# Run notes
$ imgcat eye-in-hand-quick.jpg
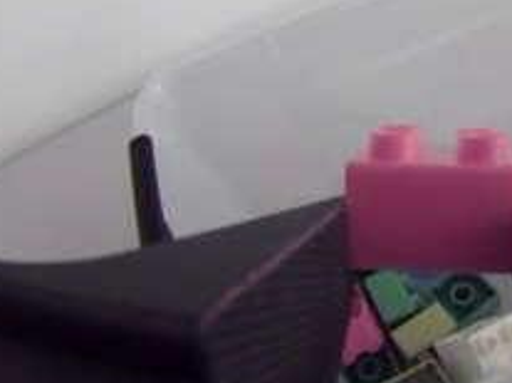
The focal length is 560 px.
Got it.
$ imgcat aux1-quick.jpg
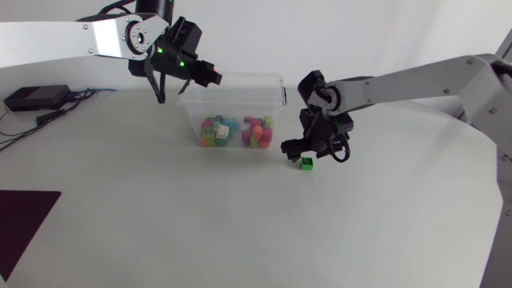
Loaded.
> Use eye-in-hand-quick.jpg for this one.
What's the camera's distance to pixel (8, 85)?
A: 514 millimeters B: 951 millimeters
A
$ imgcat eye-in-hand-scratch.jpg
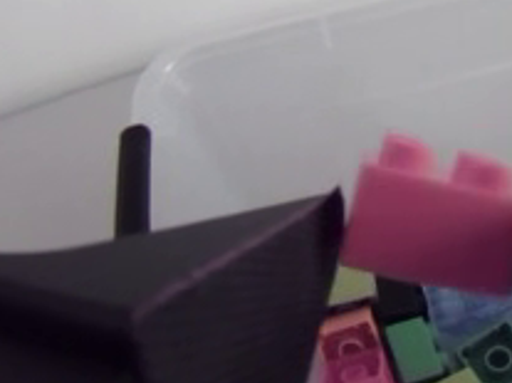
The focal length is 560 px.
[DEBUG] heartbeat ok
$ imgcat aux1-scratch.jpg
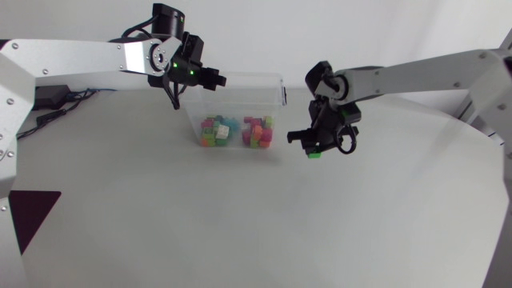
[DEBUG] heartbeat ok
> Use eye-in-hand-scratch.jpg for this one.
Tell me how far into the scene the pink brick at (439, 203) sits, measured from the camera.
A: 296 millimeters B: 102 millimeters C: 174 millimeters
B
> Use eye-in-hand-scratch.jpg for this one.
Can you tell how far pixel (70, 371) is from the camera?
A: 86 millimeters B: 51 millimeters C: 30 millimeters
B
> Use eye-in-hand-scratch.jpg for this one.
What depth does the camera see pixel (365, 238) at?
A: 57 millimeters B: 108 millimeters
B
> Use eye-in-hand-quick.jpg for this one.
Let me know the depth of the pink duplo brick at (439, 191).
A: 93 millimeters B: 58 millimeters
A
